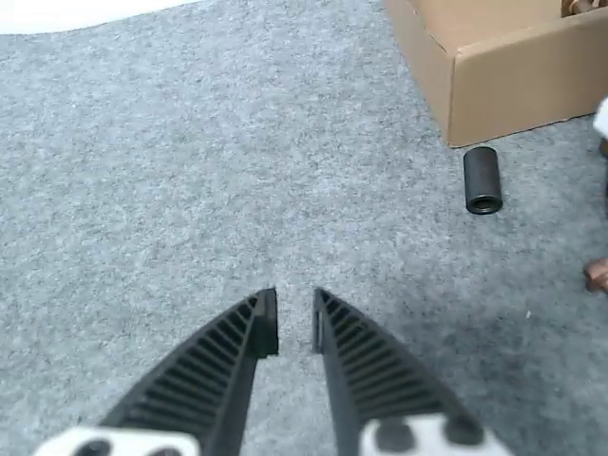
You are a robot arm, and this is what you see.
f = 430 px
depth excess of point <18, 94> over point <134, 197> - 124 mm
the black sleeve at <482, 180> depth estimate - 229 mm
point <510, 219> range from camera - 230 mm
